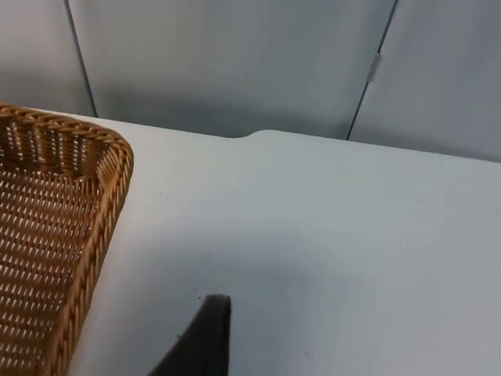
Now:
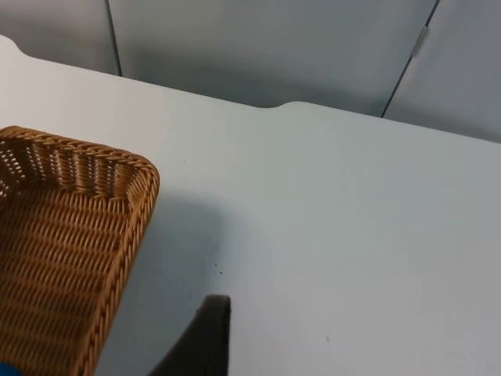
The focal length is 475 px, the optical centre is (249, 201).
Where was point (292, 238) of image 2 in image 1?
[268, 260]
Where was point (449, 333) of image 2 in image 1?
[424, 339]
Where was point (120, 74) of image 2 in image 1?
[96, 116]
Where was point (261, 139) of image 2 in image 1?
[234, 167]
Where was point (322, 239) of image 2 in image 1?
[297, 258]
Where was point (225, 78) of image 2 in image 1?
[196, 113]
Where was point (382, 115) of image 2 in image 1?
[347, 138]
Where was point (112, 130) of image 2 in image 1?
hidden
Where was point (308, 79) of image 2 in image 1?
[274, 109]
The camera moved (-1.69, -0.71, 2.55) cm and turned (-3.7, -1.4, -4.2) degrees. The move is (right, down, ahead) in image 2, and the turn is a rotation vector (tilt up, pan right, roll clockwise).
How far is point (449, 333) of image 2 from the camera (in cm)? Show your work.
Match in image 1: (424, 339)
Lens distortion: small
Corrected for the turn = (424, 339) rotated by (3.7, 1.4, 4.2) degrees = (425, 320)
Shift in x = 425 - 449 = -24 px
Pixels from centre = 425 - 249 = 176 px
Depth = (focal length * move right - pixels from centre * move ahead) / shift = (475 * (-1.69) - 176 * 2.55) / (-24) = (-802.75 - 448.8) / (-24) = -1251.55 / (-24) = 52.1 cm
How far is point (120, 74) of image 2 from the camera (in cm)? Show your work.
Match in image 1: (96, 116)
Lens distortion: small
Corrected for the turn = (96, 116) rotated by (3.7, 1.4, 4.2) degrees = (114, 74)
Shift in x = 114 - 120 = -6 px, too small to triangulate
Estimated depth: about 74.4 cm
